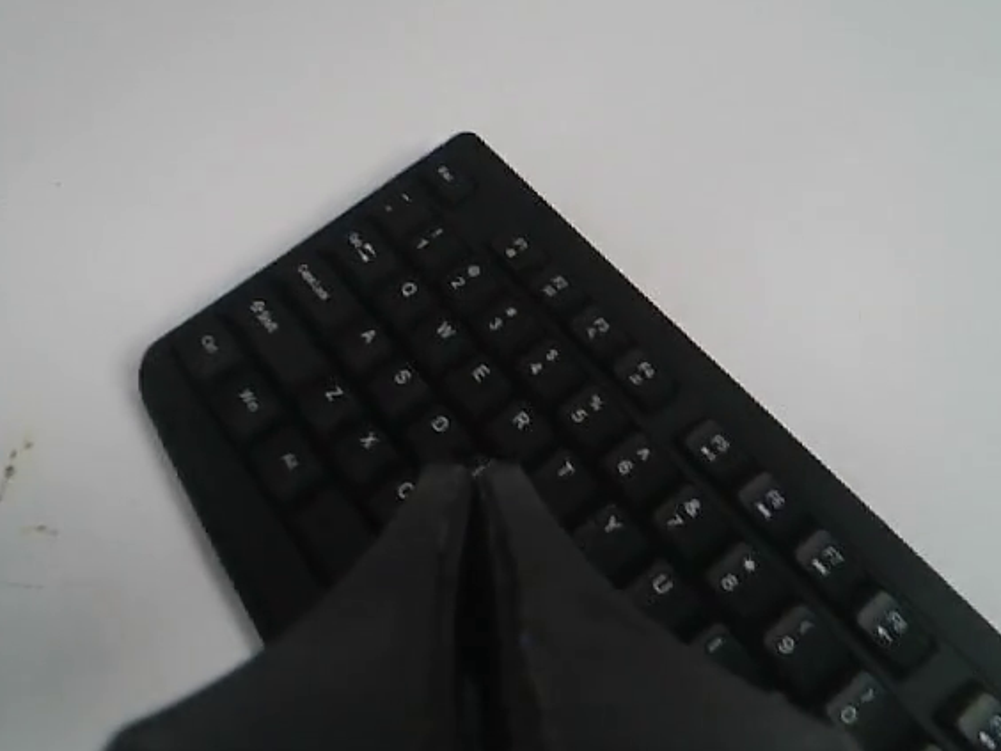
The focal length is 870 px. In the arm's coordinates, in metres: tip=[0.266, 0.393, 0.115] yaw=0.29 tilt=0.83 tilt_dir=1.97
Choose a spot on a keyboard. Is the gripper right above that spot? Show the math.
Keyboard: pixel (428, 336)
Where the gripper would land: (512, 669)
Offset right in the picture ≈ -0.023 m
Offset up in the picture ≈ 0.091 m
Picture right, in the arm's axes = (cos(yaw), sin(yaw)) = (cos(0.29), sin(0.29)) = (0.958, 0.286)
Picture up, in the arm's axes = (-sin(yaw), cos(yaw)) = (-0.286, 0.958)
Move = offset right × picture right + offset up × picture up = -0.023 × (0.958, 0.286) + 0.091 × (-0.286, 0.958) = (-0.048, 0.081) m
Goal = tip + move = (0.266, 0.393) + (-0.048, 0.081) = (0.218, 0.474) m
Distance to move = √((-0.048)² + 0.081²) = 0.094 m
Lined up (within 0.02 m)? 0.094 ≥ 0.02, so no
